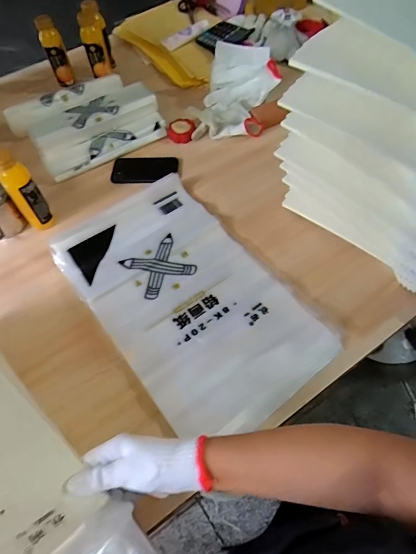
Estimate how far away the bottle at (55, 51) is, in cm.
92.5
